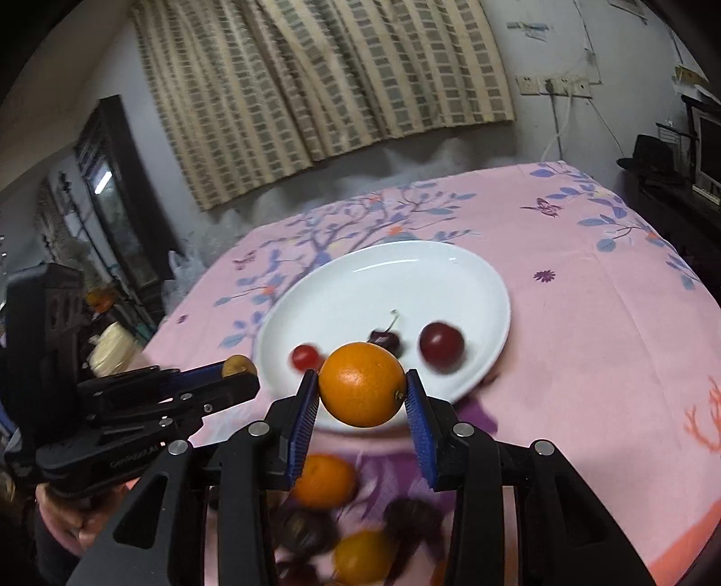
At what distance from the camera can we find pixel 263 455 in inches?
2.73

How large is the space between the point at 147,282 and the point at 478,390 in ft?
6.347

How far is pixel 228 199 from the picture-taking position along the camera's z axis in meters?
1.086

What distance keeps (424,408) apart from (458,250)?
25.3cm

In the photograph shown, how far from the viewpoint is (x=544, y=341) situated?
0.204 meters

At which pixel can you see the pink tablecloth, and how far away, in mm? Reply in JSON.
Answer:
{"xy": [586, 316], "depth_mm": 198}

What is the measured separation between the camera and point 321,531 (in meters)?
0.134

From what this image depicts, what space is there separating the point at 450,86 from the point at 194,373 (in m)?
0.950

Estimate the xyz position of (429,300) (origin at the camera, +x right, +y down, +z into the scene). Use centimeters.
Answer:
(7.2, -0.7, 29.5)

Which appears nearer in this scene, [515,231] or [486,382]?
[486,382]

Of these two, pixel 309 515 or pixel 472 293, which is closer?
pixel 309 515

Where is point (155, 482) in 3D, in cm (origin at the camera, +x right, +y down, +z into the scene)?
(-5.5, 4.7, 4.7)

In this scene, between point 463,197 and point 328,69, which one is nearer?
point 463,197

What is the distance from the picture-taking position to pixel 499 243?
33.6 centimetres

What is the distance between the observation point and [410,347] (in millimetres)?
255

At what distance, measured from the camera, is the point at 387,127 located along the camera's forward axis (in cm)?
82.5

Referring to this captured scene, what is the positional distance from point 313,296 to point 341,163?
0.875 meters

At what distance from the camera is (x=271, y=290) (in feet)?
1.444
